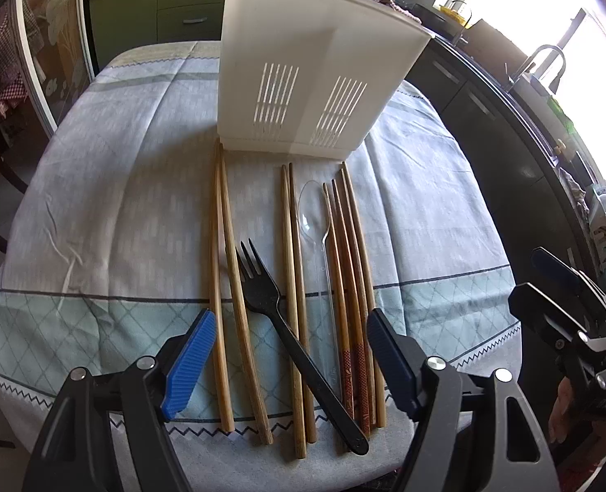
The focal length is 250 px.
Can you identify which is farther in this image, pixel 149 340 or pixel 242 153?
pixel 242 153

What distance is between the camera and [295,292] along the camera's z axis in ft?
0.58

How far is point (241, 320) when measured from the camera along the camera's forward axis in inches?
6.07

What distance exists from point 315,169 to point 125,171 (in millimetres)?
177

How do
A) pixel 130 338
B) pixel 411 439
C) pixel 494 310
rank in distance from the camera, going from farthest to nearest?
1. pixel 494 310
2. pixel 411 439
3. pixel 130 338

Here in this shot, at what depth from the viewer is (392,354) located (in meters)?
0.09

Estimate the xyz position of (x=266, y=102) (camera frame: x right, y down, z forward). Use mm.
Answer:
(-26, -109, 168)

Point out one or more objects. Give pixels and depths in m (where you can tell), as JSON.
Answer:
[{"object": "black plastic fork", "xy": [276, 313], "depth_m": 0.162}, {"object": "white slotted utensil holder", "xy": [310, 86], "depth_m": 0.158}, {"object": "clear plastic spoon", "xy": [313, 226]}]

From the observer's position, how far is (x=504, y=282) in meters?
0.26

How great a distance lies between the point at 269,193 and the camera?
20.7 cm

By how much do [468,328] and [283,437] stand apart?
205mm

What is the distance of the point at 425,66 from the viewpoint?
0.69 metres

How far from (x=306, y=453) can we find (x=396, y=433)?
77mm

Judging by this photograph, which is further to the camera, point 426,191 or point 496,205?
point 496,205

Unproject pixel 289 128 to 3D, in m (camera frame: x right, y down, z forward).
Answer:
(-0.011, -0.099, 0.198)

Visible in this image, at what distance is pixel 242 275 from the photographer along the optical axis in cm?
17.5

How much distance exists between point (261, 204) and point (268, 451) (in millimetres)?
187

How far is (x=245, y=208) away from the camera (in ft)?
0.64
